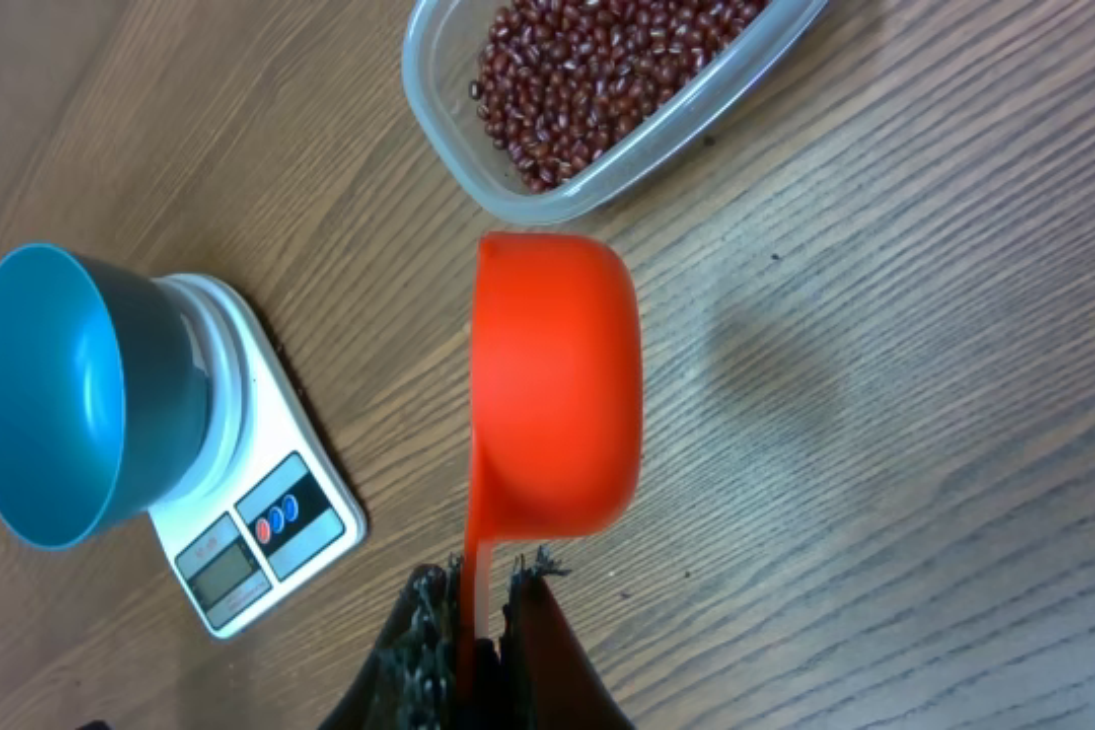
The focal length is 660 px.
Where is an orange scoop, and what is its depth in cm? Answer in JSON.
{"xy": [556, 398], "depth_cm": 9.1}
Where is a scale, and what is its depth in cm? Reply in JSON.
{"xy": [258, 518], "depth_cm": 39.0}
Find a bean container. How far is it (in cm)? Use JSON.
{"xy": [696, 102], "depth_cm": 21.2}
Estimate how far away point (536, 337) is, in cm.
9.3
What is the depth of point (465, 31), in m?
0.274
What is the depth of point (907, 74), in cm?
24.4
